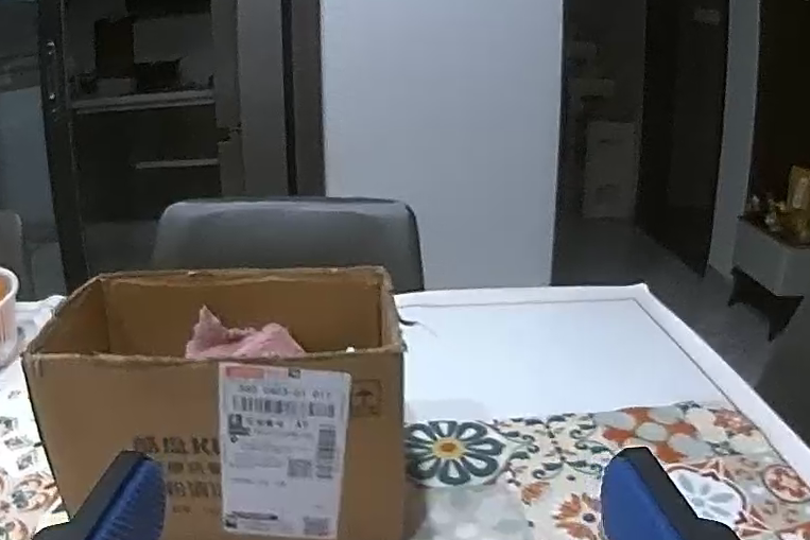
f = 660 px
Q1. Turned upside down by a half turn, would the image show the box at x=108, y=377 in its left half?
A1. no

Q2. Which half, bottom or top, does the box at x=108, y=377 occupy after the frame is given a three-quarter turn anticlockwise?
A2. top

